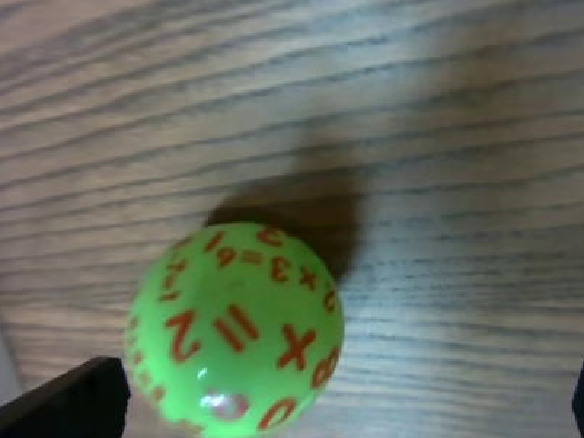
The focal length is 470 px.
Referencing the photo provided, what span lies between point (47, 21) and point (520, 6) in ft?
0.490

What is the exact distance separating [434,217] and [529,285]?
0.041m

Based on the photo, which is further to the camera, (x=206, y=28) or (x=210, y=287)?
(x=206, y=28)

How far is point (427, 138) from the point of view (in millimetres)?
145

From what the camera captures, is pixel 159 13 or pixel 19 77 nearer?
pixel 159 13

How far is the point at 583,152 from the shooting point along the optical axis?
133 mm

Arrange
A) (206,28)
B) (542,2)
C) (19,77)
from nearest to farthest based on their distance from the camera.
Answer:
1. (542,2)
2. (206,28)
3. (19,77)

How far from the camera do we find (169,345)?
0.124 meters

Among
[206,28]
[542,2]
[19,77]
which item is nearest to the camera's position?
[542,2]

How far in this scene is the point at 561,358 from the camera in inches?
6.45

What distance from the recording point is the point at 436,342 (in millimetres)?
176

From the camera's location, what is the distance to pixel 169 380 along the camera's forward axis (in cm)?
12.5

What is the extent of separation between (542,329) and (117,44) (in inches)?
6.93

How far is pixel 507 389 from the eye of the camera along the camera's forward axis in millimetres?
176

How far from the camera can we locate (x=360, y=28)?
0.449 feet

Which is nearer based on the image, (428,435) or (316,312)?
(316,312)

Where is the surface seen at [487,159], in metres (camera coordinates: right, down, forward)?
(0.061, -0.019, 0.142)

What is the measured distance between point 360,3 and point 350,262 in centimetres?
8.6

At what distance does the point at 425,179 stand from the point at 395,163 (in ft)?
0.037

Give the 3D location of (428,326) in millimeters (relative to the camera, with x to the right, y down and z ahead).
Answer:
(51, 40, 173)

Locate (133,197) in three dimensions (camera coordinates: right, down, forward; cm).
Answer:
(-5.9, -0.8, 18.5)

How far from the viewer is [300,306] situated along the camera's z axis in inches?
5.06

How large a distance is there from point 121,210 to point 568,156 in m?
0.159
